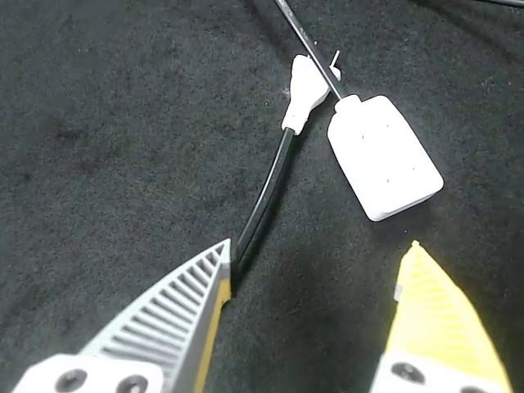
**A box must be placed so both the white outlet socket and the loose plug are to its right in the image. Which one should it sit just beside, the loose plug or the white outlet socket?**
The loose plug.

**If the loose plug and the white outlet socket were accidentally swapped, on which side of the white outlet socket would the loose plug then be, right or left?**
Right.

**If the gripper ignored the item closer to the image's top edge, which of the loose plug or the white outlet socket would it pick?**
The white outlet socket.

